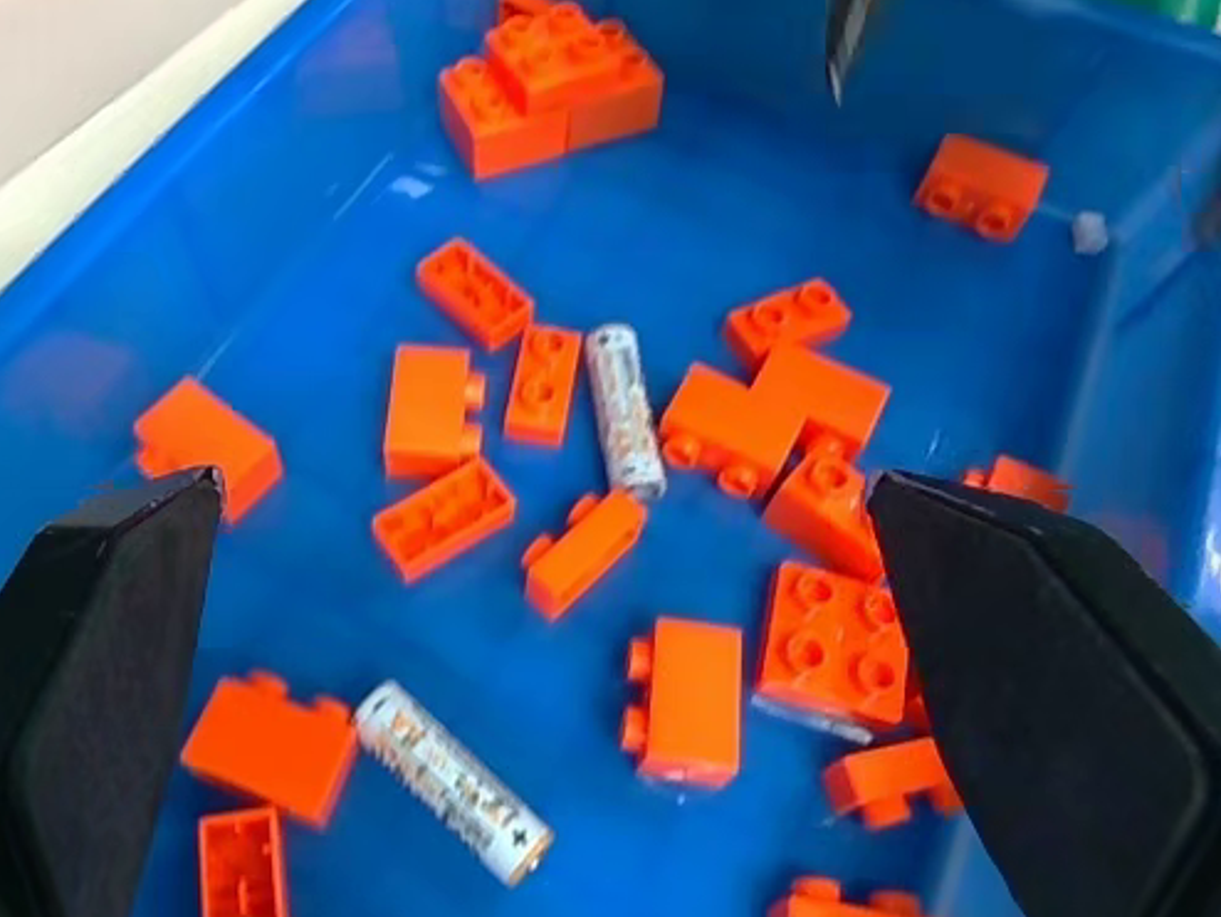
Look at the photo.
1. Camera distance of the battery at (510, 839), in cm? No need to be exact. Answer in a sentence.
The distance from the camera to the battery at (510, 839) is 18 centimeters.
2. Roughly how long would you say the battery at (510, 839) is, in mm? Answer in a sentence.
Measured end to end, the battery at (510, 839) is approximately 45 millimeters.
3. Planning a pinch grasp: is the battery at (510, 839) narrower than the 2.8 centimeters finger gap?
yes
